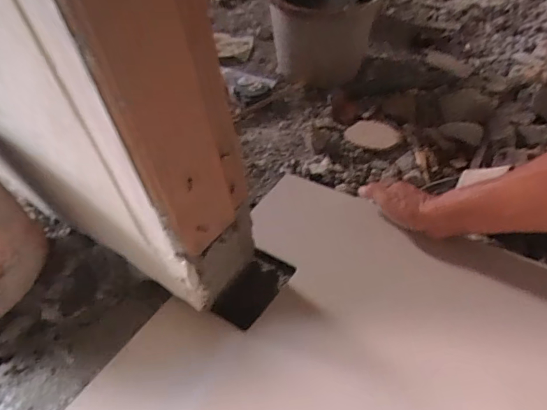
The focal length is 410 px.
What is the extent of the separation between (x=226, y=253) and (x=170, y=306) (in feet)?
0.36

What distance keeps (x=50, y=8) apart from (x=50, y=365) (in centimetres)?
42.0

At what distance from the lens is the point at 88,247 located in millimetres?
607

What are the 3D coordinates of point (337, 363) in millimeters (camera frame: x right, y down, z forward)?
(73, 181, 466)

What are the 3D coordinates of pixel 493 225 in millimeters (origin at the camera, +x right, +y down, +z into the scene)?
(239, 22, 446)

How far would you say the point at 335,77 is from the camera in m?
1.00

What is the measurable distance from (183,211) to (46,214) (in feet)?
1.31

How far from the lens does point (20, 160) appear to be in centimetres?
51.4

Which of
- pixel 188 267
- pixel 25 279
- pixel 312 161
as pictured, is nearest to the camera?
pixel 188 267

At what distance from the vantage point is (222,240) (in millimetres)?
449

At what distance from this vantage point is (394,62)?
3.179ft

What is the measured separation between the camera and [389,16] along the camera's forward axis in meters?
1.12

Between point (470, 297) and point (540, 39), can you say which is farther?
point (540, 39)

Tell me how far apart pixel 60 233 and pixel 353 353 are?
1.553ft

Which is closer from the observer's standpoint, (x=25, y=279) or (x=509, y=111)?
(x=25, y=279)

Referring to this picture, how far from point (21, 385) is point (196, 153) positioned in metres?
0.36

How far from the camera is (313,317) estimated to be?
0.49 m

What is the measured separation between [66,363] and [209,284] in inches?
7.99

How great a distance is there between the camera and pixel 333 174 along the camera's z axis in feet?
2.36

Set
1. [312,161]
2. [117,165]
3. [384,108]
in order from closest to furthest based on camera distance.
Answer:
[117,165] < [312,161] < [384,108]

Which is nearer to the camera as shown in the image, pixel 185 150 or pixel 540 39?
pixel 185 150

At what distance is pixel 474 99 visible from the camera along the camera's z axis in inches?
32.24

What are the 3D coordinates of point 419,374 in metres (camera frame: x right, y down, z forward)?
(0.163, 0.190, 0.457)
